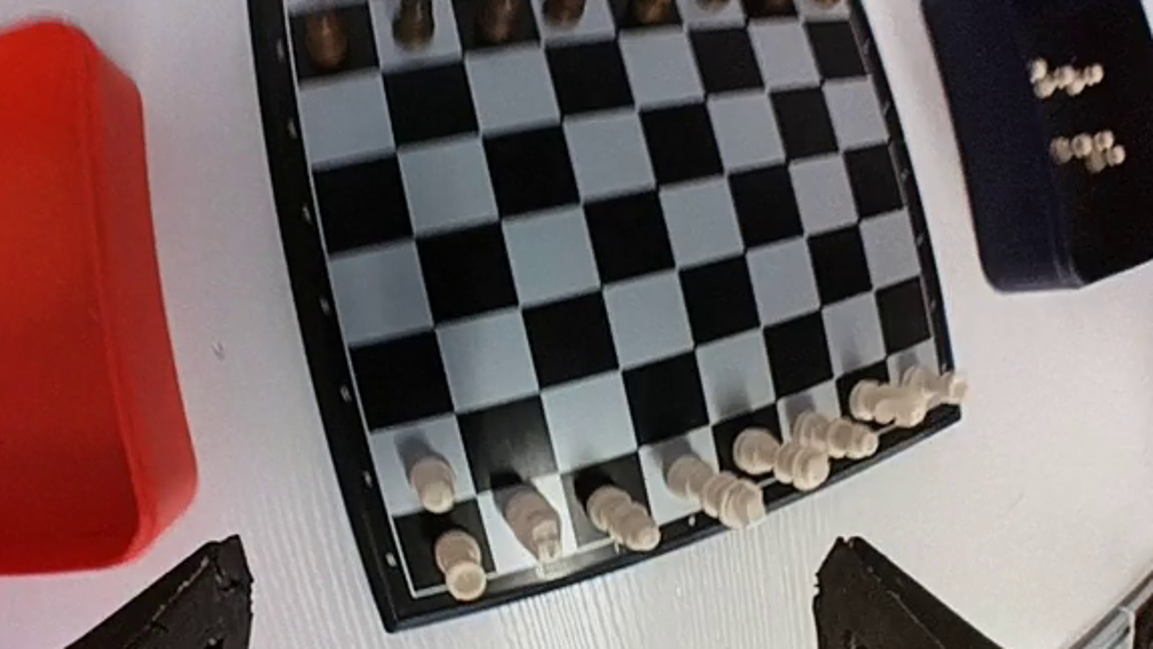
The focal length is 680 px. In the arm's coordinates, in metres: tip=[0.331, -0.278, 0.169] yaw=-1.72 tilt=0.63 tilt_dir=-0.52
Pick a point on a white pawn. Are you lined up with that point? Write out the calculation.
White pawn: at (458, 553)
Where the gripper would land, going straight down: (428, 443)
Offset right in the image: about 0.009 m
Offset up in the image: about -0.037 m
Image right, in the arm's axes = (cos(yaw), sin(yaw)) = (cos(-1.72), sin(-1.72)) = (-0.149, -0.989)
Image up, in the arm's axes = (-sin(yaw), cos(yaw)) = (0.989, -0.149)
Move = offset right * image right + offset up * image up = 0.009 * (-0.149, -0.989) + (-0.037) * (0.989, -0.149) = (-0.038, -0.003) m
Target = tip + move = (0.331, -0.278) + (-0.038, -0.003) = (0.293, -0.281) m
Length of the move = sqrt((-0.038)^2 + (-0.003)^2) = 0.038 m
Lined up (within 0.02 m)? 0.038 >= 0.02, so no
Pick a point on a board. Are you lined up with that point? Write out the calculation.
Board: at (601, 246)
Where the gripper would land, going straight down: (428, 443)
Offset right in the image: about 0.063 m
Offset up in the image: about 0.073 m
Image right, in the arm's axes = (cos(yaw), sin(yaw)) = (cos(-1.72), sin(-1.72)) = (-0.149, -0.989)
Image up, in the arm's axes = (-sin(yaw), cos(yaw)) = (0.989, -0.149)
Move = offset right * image right + offset up * image up = 0.063 * (-0.149, -0.989) + 0.073 * (0.989, -0.149) = (0.063, -0.073) m
Target = tip + move = (0.331, -0.278) + (0.063, -0.073) = (0.394, -0.351) m
Length of the move = sqrt(0.063^2 + (-0.073)^2) = 0.096 m
Lined up (within 0.02 m)? 0.096 >= 0.02, so no
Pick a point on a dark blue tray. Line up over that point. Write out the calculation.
Dark blue tray: at (1057, 226)
Where the gripper would land, going straight down: (428, 443)
Offset right in the image: about 0.286 m
Offset up in the image: about 0.084 m
Image right, in the arm's axes = (cos(yaw), sin(yaw)) = (cos(-1.72), sin(-1.72)) = (-0.149, -0.989)
Image up, in the arm's axes = (-sin(yaw), cos(yaw)) = (0.989, -0.149)
Move = offset right * image right + offset up * image up = 0.286 * (-0.149, -0.989) + 0.084 * (0.989, -0.149) = (0.040, -0.295) m
Target = tip + move = (0.331, -0.278) + (0.040, -0.295) = (0.371, -0.573) m
Length of the move = sqrt(0.040^2 + (-0.295)^2) = 0.298 m
Lined up before moving (within 0.02 m)? 0.298 >= 0.02, so no
